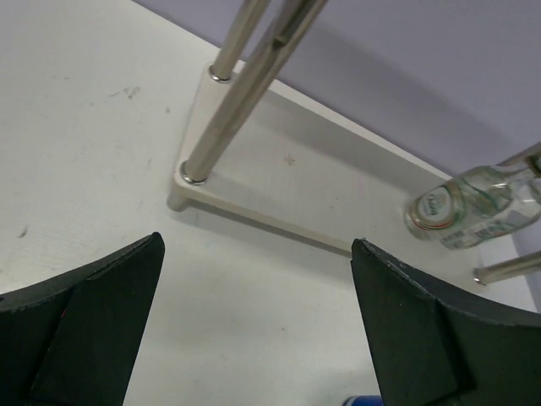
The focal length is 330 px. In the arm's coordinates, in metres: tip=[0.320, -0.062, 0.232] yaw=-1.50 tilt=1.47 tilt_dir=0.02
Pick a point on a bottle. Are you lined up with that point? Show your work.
Bottle: at (474, 196)
Where the gripper would land if lowered straight down: (148, 331)
Error right in the picture ≈ 0.311 m
Error up in the picture ≈ 0.160 m
Picture right, in the arm's axes = (cos(yaw), sin(yaw)) = (cos(-1.50), sin(-1.50)) = (0.071, -0.997)
Picture up, in the arm's axes = (-sin(yaw), cos(yaw)) = (0.997, 0.071)
Move = error right × picture right + error up × picture up = 0.311 × (0.071, -0.997) + 0.160 × (0.997, 0.071) = (0.182, -0.299) m
Target = tip + move = (0.320, -0.062) + (0.182, -0.299) = (0.502, -0.361) m
Distance to move = √(0.182² + (-0.299)²) = 0.350 m
Lined up (within 0.02 m)? 0.350 ≥ 0.02, so no
